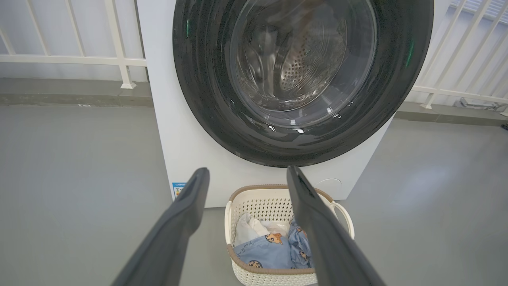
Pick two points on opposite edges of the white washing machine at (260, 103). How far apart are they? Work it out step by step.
True size: about 51.5 cm
Edge pixels: (154, 103), (401, 103)
Size in pixels = 401 - 154 = 247 px
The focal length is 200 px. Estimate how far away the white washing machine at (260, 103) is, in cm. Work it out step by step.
Distance from the camera = focal length * true size / size in pixels = 200 * 51.5 / 247 = 41.7 cm
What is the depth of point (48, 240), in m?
0.47
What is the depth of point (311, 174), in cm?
57.4
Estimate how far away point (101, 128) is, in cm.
90.9
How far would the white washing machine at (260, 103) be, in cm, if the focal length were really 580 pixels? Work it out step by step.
Distance from the camera = focal length * true size / size in pixels = 580 * 51.5 / 247 = 120.9 cm
